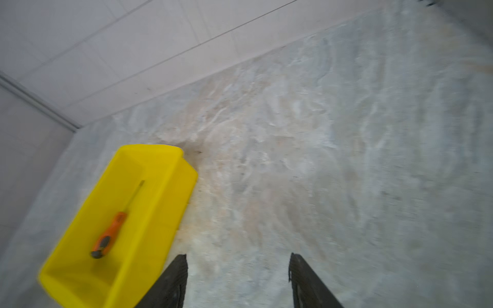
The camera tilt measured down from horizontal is 50°.
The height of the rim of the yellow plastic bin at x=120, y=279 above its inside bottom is 2.8 inches.
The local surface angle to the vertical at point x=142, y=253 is 1°.
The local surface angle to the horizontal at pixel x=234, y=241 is 0°.
